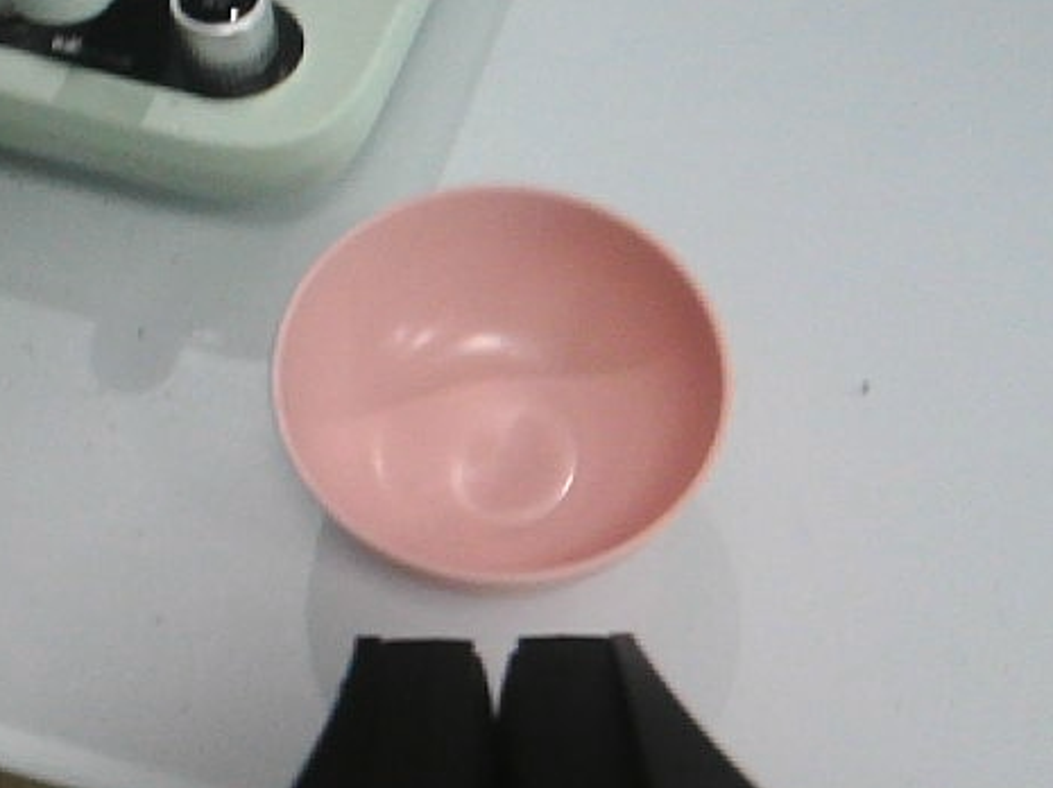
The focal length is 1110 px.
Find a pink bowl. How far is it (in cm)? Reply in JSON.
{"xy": [499, 372], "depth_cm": 38.5}
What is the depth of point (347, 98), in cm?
37.8
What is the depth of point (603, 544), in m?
0.329
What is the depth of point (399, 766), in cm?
8.7
